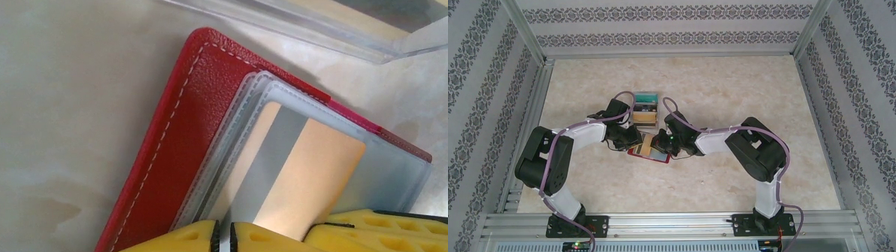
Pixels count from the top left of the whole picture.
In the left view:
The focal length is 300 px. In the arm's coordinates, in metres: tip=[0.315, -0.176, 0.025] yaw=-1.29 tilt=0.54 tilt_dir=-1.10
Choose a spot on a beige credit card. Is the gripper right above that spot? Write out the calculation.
Beige credit card: at (311, 170)
Spot straight below the gripper: (224, 233)
Error right in the image ~ 0.034 m
Error up in the image ~ 0.014 m
Image right, in the arm's axes = (cos(yaw), sin(yaw)) = (cos(-1.29), sin(-1.29)) = (0.277, -0.961)
Image up, in the arm's axes = (-sin(yaw), cos(yaw)) = (0.961, 0.277)
Move = error right * image right + error up * image up = 0.034 * (0.277, -0.961) + 0.014 * (0.961, 0.277) = (0.023, -0.029) m
Goal = tip + move = (0.315, -0.176) + (0.023, -0.029) = (0.338, -0.205) m
Length of the move = sqrt(0.023**2 + (-0.029)**2) = 0.037 m
Lined up (within 0.02 m)? 0.037 >= 0.02, so no
